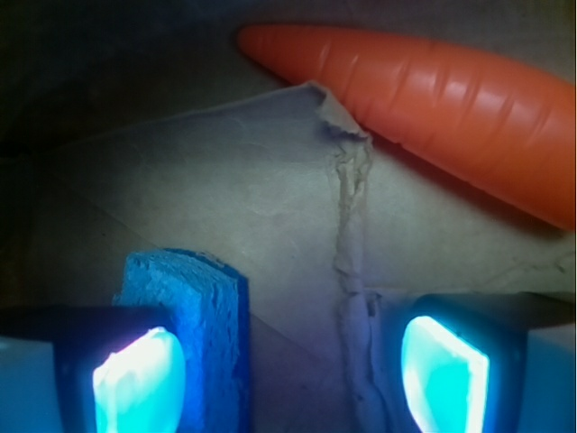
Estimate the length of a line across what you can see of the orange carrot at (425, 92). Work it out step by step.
Actual size ≈ 2.4 cm
Endpoints: (400, 144), (449, 44)
Size in pixels = √((449 − 400)² + (144 − 44)²) = 111 px
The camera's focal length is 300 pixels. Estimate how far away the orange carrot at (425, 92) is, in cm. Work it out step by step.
Depth = focal length × actual size / size in pixels = 300 × 2.4 / 111 = 6.5 cm
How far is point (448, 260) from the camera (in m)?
0.078
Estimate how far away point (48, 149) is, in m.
0.095
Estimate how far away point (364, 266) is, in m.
0.081
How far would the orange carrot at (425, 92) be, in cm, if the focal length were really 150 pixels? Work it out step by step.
Depth = focal length × actual size / size in pixels = 150 × 2.4 / 111 = 3.2 cm
